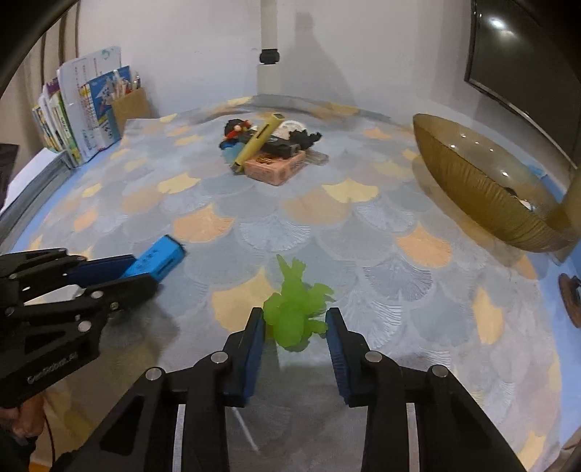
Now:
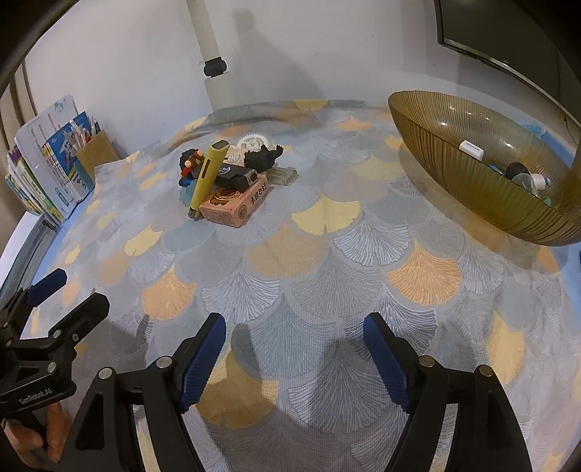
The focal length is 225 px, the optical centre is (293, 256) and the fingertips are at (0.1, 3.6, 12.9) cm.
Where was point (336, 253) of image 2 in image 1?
[358, 216]
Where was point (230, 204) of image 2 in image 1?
[274, 165]
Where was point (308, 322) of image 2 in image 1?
[332, 257]
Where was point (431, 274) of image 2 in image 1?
[429, 246]
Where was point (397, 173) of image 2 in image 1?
[408, 176]
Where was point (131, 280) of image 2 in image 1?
[163, 211]
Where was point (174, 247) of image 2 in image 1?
[212, 191]
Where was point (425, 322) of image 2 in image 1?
[423, 277]
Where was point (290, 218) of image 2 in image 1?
[321, 187]
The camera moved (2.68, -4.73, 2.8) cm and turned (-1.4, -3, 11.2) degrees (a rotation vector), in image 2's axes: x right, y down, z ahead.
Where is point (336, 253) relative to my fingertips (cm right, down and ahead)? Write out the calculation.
Same point in image 1: (358, 216)
Lens distortion: small
With the camera's turn undone = (358, 216) rotated by (1.4, 3, -11.2) degrees = (361, 196)
Parallax in y = 196 - 253 = -57 px
Pixels from centre = 196 - 256 = -60 px
Depth = (focal length · move down - pixels from centre · move ahead) / parallax = (225 · (-4.73) - (-60) · 2.8) / (-57) = (-1064.25 - (-168)) / (-57) = -896.25 / (-57) = 15.7 cm
Right of the camera ≈ 3.1 cm
Down from the camera ≈ -0.3 cm
From the fingertips = (right, down, depth) - fingertips = (3.1, -0.3, 15.7) - (0.1, 3.6, 12.9) = (3.0, -3.9, 2.8) cm
Between the fingers? no
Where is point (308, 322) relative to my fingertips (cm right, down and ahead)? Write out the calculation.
Same point in image 1: (332, 257)
Lens distortion: small
With the camera's turn undone = (332, 257) rotated by (1.4, 3, -11.2) degrees = (343, 243)
Parallax in y = 243 - 322 = -79 px
Pixels from centre = 243 - 256 = -13 px
Depth = (focal length · move down - pixels from centre · move ahead) / parallax = (225 · (-4.73) - (-13) · 2.8) / (-79) = (-1064.25 - (-36.4)) / (-79) = -1027.85 / (-79) = 13.0 cm
Right of the camera = (x - centre x) · depth / focal length = (308 - 293) · 13.0 / 225 = 0.9 cm
Down from the camera = (y - centre y) · depth / focal length = (322 - 256) · 13.0 / 225 = 3.8 cm
From the fingertips = (right, down, depth) - fingertips = (0.9, 3.8, 13.0) - (0.1, 3.6, 12.9) = (0.8, 0.2, 0.1) cm
Between the fingers? yes
